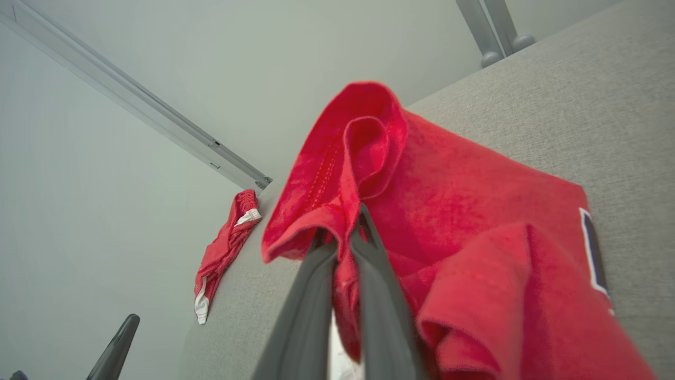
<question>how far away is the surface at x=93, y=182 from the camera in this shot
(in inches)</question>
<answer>around 30.2 in</answer>
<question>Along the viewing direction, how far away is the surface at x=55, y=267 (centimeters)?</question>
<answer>around 67.4 cm</answer>
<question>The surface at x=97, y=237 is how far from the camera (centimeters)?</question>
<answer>around 74.9 cm</answer>
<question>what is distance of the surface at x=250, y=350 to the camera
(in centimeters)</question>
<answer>around 33.6 cm</answer>
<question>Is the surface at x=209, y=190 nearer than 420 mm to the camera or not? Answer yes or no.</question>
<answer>no</answer>
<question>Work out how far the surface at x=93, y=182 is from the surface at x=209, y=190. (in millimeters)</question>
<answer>around 343 mm</answer>
